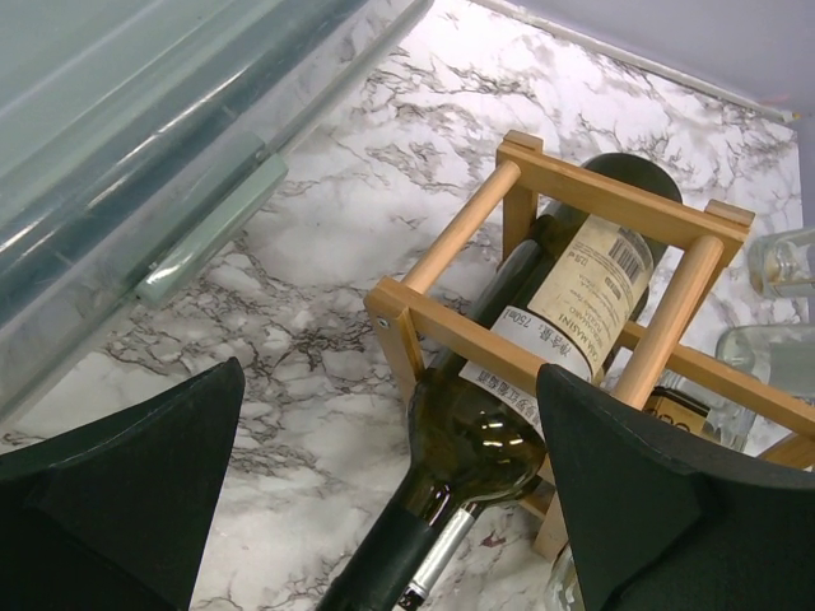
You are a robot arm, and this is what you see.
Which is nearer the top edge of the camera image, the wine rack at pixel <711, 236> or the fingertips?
The wine rack at pixel <711, 236>.
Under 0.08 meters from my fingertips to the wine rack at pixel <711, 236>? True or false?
False.
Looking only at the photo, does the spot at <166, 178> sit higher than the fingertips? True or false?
True.
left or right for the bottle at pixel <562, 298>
Right.
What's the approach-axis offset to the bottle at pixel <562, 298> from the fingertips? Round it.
About 3 inches.
